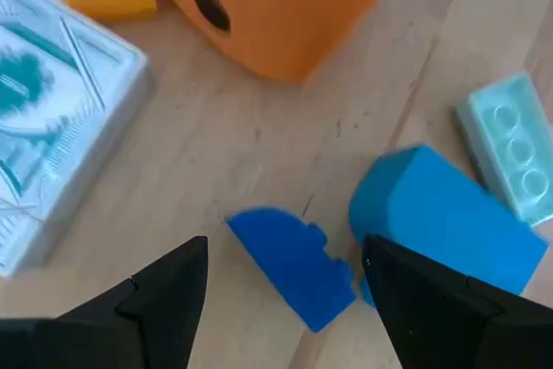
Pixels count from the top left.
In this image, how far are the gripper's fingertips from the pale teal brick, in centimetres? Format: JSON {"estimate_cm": 11.8}
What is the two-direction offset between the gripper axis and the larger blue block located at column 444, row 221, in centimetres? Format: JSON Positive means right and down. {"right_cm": 5.9, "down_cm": -0.4}
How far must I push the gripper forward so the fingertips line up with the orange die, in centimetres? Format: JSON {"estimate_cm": 1.5}
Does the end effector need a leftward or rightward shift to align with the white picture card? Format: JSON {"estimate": "left"}
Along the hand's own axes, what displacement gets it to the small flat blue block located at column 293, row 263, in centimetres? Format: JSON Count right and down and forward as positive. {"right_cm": 0.3, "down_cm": 0.5, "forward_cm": -0.2}
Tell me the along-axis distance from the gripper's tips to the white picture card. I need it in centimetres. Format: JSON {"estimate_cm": 1.3}
